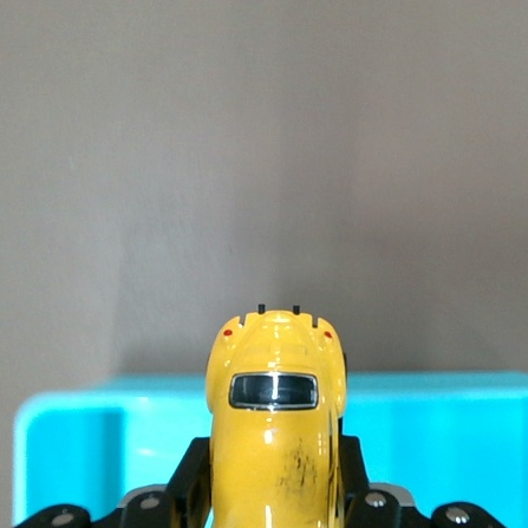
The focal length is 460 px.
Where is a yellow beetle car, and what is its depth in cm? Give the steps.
Pixel: (276, 366)
Edge pixels: (210, 436), (338, 436)
Size in the image = 338 - 210 = 128 px
Actual size ~ 4.0 cm
Depth = focal length * actual size / size in the image = 460 * 4.0 / 128 = 14.4 cm
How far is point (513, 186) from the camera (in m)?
0.347
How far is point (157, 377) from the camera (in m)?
0.304
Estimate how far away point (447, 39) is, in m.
0.339
